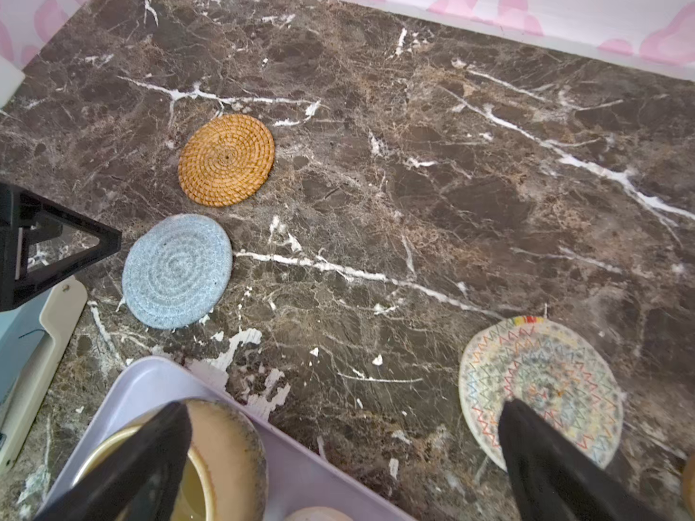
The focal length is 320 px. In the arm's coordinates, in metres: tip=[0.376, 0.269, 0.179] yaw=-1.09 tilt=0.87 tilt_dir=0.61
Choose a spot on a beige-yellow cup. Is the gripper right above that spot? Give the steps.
Beige-yellow cup: pixel (229, 449)
Spot straight below the gripper: (370, 392)
Gap right in the picture ≈ -0.080 m
Gap up in the picture ≈ -0.025 m
Picture right, in the arm's axes = (cos(yaw), sin(yaw)) = (cos(-1.09), sin(-1.09)) = (0.462, -0.887)
Picture up, in the arm's axes = (-sin(yaw), cos(yaw)) = (0.887, 0.462)
Move = gap right × picture right + gap up × picture up = -0.080 × (0.462, -0.887) + (-0.025) × (0.887, 0.462) = (-0.059, 0.059) m
New position = tip + move = (0.376, 0.269) + (-0.059, 0.059) = (0.317, 0.328) m
Distance to move = √((-0.059)² + 0.059²) = 0.083 m
Lined up (within 0.02 m)? 0.083 ≥ 0.02, so no
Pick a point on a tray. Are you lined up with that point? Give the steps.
Tray: pixel (155, 384)
Spot straight below the gripper: (370, 392)
Gap right in the picture ≈ -0.182 m
Gap up in the picture ≈ 0.006 m
Picture right, in the arm's axes = (cos(yaw), sin(yaw)) = (cos(-1.09), sin(-1.09)) = (0.462, -0.887)
Picture up, in the arm's axes = (-sin(yaw), cos(yaw)) = (0.887, 0.462)
Move = gap right × picture right + gap up × picture up = -0.182 × (0.462, -0.887) + 0.006 × (0.887, 0.462) = (-0.079, 0.164) m
New position = tip + move = (0.376, 0.269) + (-0.079, 0.164) = (0.297, 0.433) m
Distance to move = √((-0.079)² + 0.164²) = 0.182 m
Lined up (within 0.02 m)? 0.182 ≥ 0.02, so no
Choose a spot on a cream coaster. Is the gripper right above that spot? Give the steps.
Cream coaster: pixel (540, 370)
Spot straight below the gripper: (370, 392)
Gap right in the picture ≈ 0.124 m
Gap up in the picture ≈ 0.013 m
Picture right, in the arm's axes = (cos(yaw), sin(yaw)) = (cos(-1.09), sin(-1.09)) = (0.462, -0.887)
Picture up, in the arm's axes = (-sin(yaw), cos(yaw)) = (0.887, 0.462)
Move = gap right × picture right + gap up × picture up = 0.124 × (0.462, -0.887) + 0.013 × (0.887, 0.462) = (0.069, -0.104) m
New position = tip + move = (0.376, 0.269) + (0.069, -0.104) = (0.445, 0.165) m
Distance to move = √(0.069² + (-0.104)²) = 0.125 m
Lined up (within 0.02 m)? 0.125 ≥ 0.02, so no
